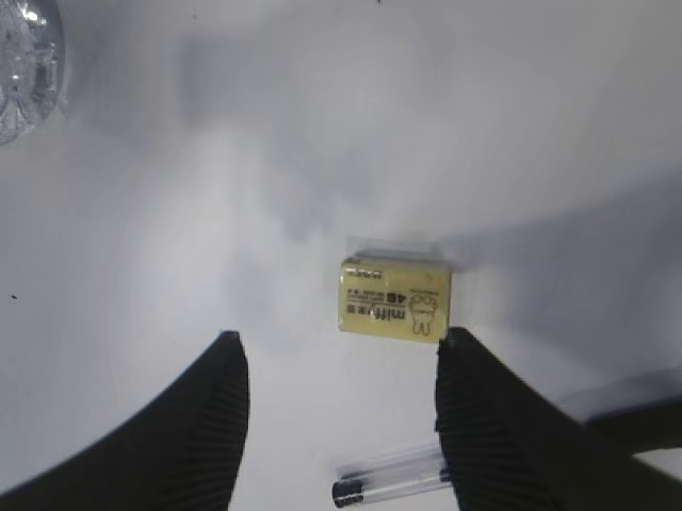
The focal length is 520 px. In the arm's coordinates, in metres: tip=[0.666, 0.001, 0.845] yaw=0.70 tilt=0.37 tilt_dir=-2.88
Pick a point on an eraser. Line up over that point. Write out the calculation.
Eraser: pixel (394, 299)
Where the gripper would land: (360, 312)
Error right in the picture ≈ 0.009 m
Error up in the picture ≈ 0.004 m
Picture right, in the arm's axes = (cos(yaw), sin(yaw)) = (cos(0.70), sin(0.70)) = (0.765, 0.644)
Picture up, in the arm's axes = (-sin(yaw), cos(yaw)) = (-0.644, 0.765)
Move = error right · picture right + error up · picture up = 0.009 · (0.765, 0.644) + 0.004 · (-0.644, 0.765) = (0.004, 0.009) m
New position = tip + move = (0.666, 0.001) + (0.004, 0.009) = (0.670, 0.010) m
Distance to move = √(0.004² + 0.009²) = 0.010 m
Lined up before the move (within 0.02 m)? 0.010 < 0.02, so yes
